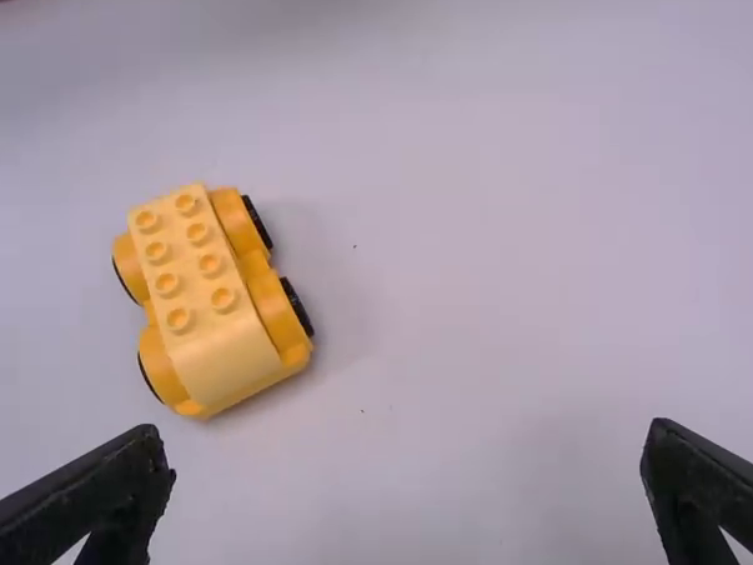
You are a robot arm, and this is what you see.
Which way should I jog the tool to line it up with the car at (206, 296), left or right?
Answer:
Left, I think.
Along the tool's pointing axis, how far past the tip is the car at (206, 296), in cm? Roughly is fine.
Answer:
The car at (206, 296) is 8 cm ahead.
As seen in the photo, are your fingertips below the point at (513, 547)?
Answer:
No.
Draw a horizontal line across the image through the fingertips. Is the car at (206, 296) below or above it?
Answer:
In the image, the car at (206, 296) is above the fingertips.
